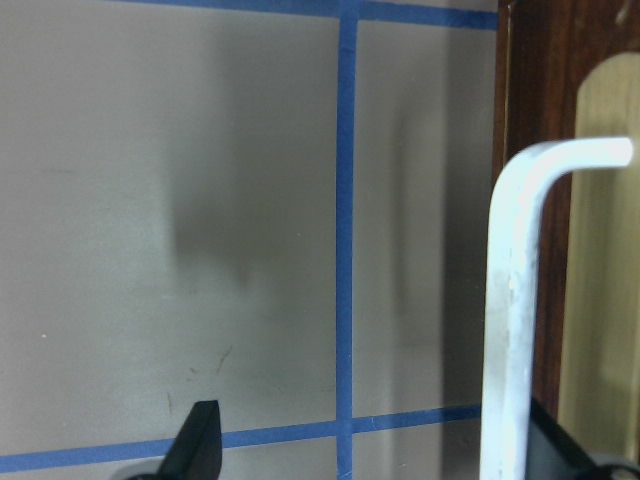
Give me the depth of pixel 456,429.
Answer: 30.3 centimetres
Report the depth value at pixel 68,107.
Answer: 22.8 centimetres
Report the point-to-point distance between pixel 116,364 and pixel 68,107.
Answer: 13.5 centimetres
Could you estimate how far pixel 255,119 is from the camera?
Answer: 24.7 centimetres
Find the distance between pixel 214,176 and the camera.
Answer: 24.7 centimetres
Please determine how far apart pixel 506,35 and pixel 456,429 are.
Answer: 24.3 centimetres
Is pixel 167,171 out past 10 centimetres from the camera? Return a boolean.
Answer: True
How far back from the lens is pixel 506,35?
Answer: 26.1 centimetres
